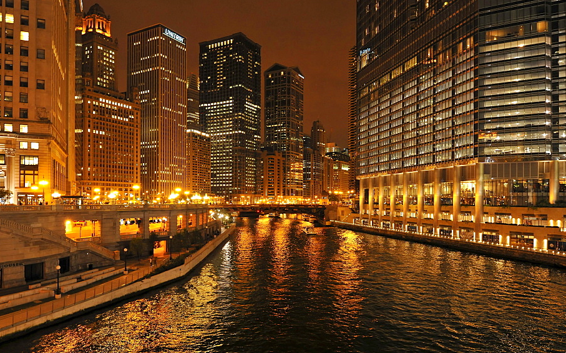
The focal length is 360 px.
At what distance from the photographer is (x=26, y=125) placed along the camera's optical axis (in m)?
69.5

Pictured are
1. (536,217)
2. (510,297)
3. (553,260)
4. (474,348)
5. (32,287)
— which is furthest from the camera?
(536,217)

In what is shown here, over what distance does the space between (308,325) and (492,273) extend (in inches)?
1562

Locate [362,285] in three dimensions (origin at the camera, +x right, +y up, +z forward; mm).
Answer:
(11715, -15991, 53837)

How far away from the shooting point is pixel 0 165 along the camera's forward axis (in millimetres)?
65456

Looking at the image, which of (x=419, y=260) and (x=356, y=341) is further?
(x=419, y=260)

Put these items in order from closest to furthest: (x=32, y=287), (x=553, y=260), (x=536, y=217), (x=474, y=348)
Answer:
(x=474, y=348) < (x=32, y=287) < (x=553, y=260) < (x=536, y=217)

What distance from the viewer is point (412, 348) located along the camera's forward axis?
3251 cm

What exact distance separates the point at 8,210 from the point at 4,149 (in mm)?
27757

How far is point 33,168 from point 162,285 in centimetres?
4291

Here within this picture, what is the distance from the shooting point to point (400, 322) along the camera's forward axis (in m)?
38.7

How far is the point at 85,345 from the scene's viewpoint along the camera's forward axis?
2993 centimetres

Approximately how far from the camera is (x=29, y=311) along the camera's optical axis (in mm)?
31467

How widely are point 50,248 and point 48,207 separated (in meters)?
8.88

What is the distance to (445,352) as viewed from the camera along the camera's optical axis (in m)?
32.1

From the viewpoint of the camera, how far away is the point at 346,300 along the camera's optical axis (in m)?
46.1

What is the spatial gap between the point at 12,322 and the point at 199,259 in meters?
35.0

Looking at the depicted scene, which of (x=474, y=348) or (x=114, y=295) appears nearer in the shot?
(x=474, y=348)

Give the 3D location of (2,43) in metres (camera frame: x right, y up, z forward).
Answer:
(-53.46, 25.29, 67.46)

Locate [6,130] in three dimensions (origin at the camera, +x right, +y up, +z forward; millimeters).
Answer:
(-52582, 8662, 67485)

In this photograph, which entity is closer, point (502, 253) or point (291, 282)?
point (291, 282)

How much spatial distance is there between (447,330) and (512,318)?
29.9ft

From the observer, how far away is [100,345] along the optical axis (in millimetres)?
30386
